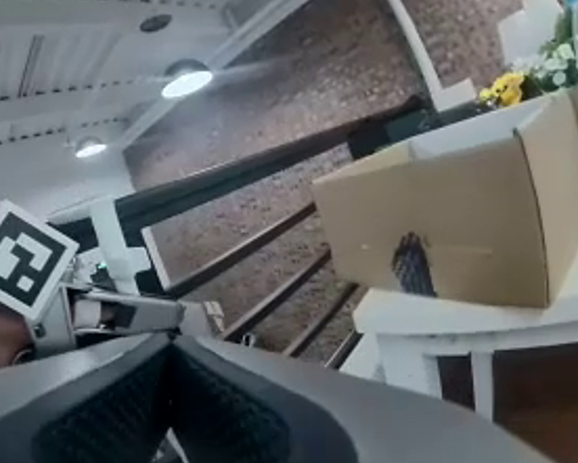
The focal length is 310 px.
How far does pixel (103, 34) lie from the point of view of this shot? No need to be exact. about 8 ft
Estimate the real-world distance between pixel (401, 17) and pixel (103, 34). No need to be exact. about 9 ft
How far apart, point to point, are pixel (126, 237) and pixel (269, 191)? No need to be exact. about 12 ft
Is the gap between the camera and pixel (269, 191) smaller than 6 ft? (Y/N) N
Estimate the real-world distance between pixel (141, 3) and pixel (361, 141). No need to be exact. about 9 ft
